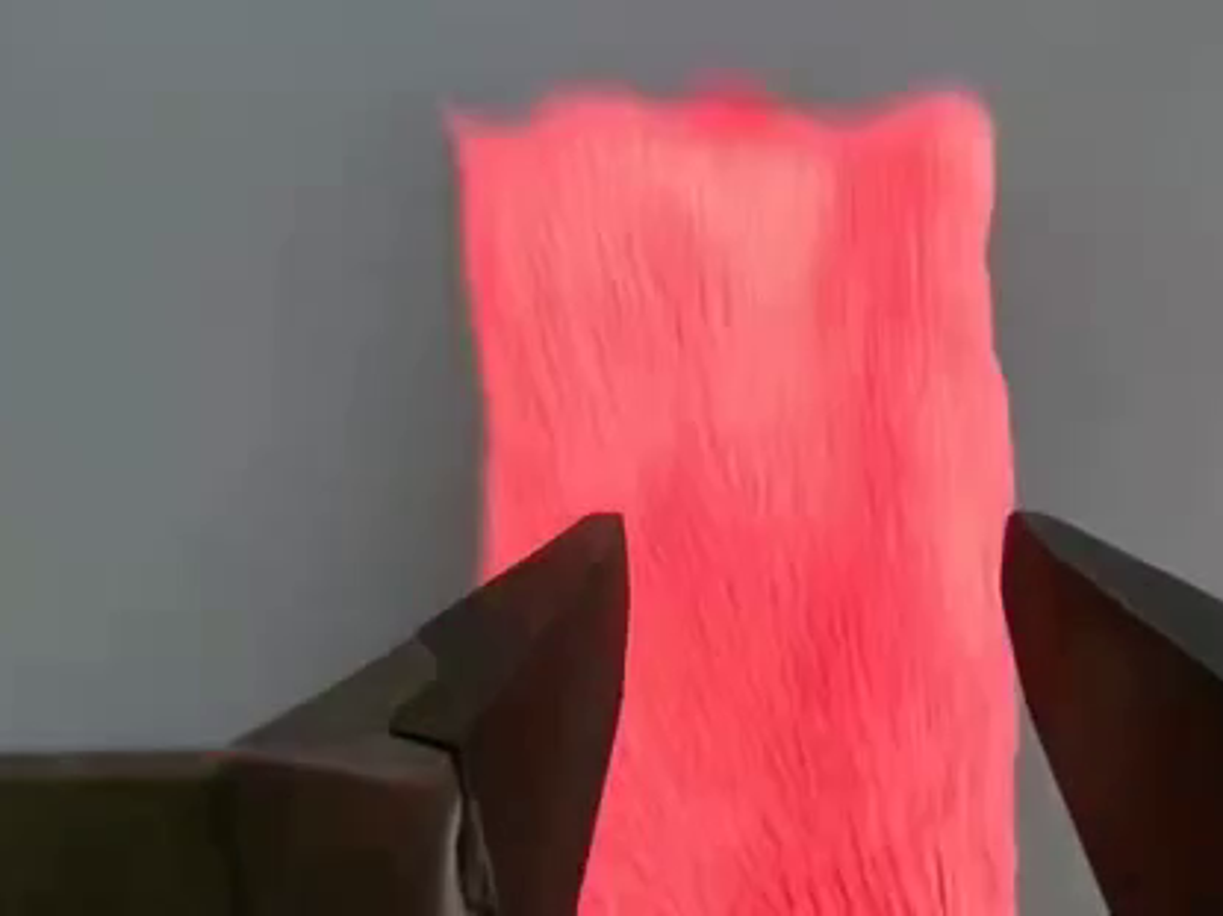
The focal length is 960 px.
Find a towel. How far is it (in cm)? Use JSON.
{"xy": [735, 446], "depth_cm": 16.0}
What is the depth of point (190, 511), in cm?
13.6
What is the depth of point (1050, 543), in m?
0.094
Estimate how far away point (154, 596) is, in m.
0.132
